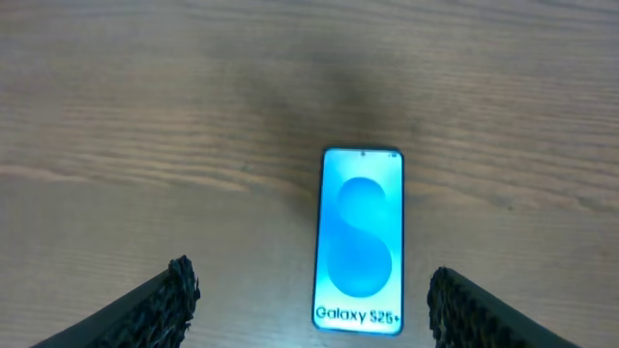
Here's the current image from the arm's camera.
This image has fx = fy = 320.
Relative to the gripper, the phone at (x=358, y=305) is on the right.
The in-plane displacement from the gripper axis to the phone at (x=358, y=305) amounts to 0.04 m right and 0.14 m down.
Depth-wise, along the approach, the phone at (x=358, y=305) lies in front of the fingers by 0.12 m.
